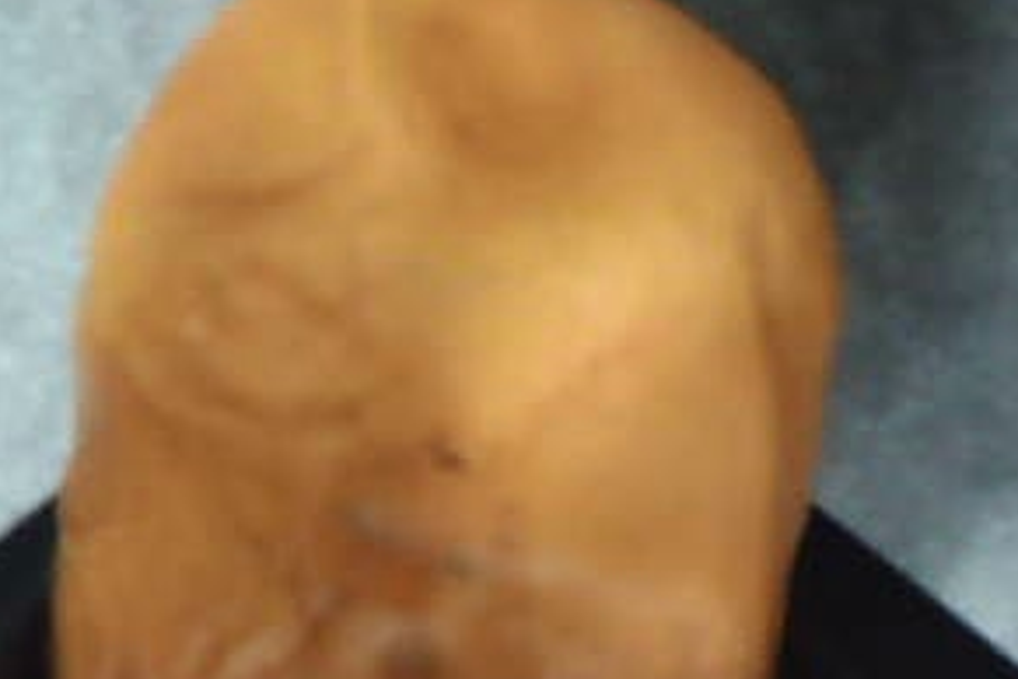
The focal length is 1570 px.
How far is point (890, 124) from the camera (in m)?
0.122
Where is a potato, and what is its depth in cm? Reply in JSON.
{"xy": [449, 327], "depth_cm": 9.0}
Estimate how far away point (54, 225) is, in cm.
14.5
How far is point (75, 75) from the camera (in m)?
0.141
